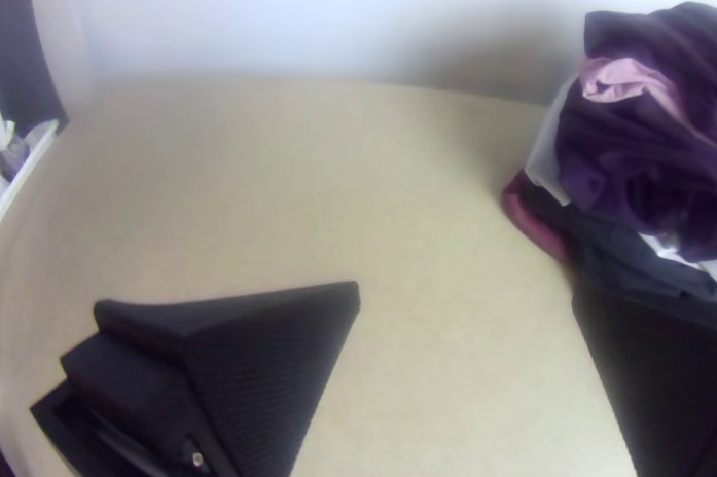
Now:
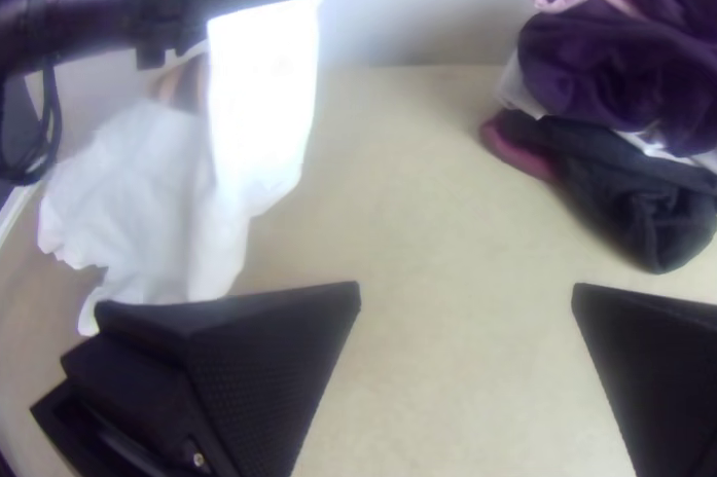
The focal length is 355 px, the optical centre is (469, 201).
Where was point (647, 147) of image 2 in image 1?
[661, 250]
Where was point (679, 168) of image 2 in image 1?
[685, 272]
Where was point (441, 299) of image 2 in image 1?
[452, 378]
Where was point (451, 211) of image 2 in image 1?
[466, 286]
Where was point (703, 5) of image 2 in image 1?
out of view
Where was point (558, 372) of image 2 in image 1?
[542, 451]
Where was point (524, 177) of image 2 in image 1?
[539, 253]
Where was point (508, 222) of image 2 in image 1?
[519, 304]
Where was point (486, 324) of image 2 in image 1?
[488, 404]
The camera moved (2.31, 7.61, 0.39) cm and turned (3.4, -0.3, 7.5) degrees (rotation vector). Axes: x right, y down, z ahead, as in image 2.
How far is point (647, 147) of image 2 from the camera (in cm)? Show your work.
Same point in image 1: (661, 250)
Lens distortion: too large to triangulate
Estimated depth: about 25.0 cm
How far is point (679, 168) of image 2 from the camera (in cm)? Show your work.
Same point in image 1: (685, 272)
Lens distortion: too large to triangulate
Estimated depth: about 24.4 cm
